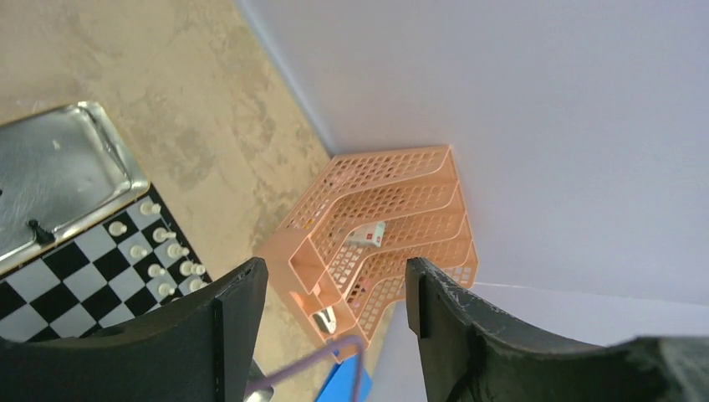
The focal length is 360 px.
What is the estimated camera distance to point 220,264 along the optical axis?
574 millimetres

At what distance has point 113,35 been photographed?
17.58 inches

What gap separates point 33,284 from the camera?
0.368 metres

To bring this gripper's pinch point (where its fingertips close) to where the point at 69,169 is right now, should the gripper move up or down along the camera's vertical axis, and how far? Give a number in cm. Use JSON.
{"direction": "up", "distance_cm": 6.5}

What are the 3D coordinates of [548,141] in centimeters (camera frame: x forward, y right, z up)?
(61.8, 32.5, 10.9)

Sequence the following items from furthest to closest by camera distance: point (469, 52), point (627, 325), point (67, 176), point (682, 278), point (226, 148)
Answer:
point (627, 325) > point (682, 278) > point (226, 148) > point (469, 52) > point (67, 176)

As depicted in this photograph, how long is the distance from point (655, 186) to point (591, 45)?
29.6 centimetres

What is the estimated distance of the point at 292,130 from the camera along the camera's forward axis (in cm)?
71.7

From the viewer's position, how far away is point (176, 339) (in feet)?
0.236

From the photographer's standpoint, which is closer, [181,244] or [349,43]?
[181,244]

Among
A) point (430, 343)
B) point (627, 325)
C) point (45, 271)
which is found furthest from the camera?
point (627, 325)

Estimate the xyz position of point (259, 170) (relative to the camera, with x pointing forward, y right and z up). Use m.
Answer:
(0.646, -0.180, 0.061)

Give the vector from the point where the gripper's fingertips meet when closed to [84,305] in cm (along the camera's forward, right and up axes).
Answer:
(25.6, -30.6, -9.0)

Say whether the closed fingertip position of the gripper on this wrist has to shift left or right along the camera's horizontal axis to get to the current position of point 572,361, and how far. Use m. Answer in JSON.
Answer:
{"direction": "right", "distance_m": 0.033}

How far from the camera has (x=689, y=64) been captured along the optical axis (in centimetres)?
45.9

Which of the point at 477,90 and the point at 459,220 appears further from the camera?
the point at 459,220

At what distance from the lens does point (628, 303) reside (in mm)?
865

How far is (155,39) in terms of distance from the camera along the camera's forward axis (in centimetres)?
49.0

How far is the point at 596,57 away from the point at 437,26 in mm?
224

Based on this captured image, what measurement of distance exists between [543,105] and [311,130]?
444 millimetres

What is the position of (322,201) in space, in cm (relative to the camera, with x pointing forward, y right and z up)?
(70.2, -7.3, 0.6)

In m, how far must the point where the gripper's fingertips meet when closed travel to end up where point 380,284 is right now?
0.772

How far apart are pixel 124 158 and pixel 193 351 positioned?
450mm

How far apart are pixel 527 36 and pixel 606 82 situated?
0.134 m

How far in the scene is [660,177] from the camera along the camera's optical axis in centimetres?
59.2

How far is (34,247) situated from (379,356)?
84.0 cm

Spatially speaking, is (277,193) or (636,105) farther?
(277,193)
